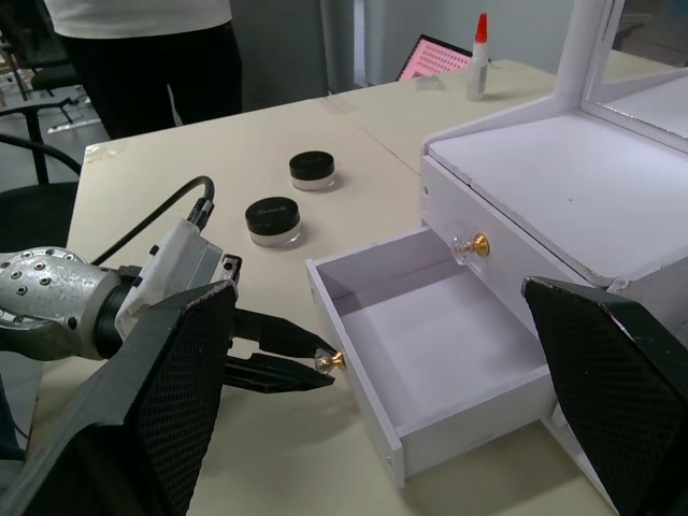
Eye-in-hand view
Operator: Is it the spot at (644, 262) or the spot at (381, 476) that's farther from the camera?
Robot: spot at (381, 476)
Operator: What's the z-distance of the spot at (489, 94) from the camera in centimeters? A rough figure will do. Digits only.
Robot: 72
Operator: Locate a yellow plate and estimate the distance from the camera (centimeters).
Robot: not found
